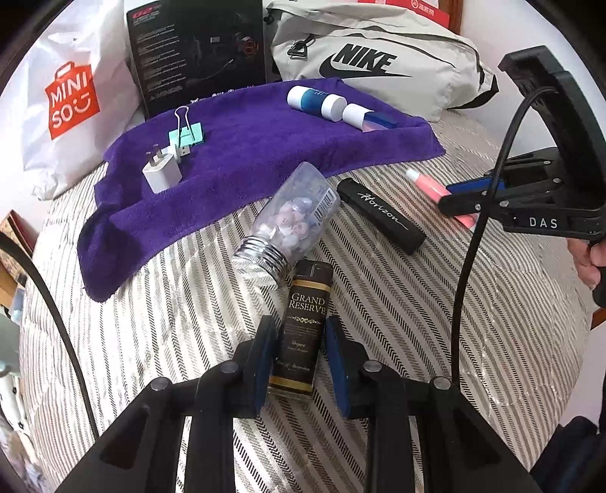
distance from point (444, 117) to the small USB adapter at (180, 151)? 46.5 cm
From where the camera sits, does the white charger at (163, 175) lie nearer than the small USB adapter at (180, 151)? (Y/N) Y
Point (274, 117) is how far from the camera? 26.0 cm
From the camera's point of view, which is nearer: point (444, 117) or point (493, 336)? point (493, 336)
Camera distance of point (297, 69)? 29.5 cm
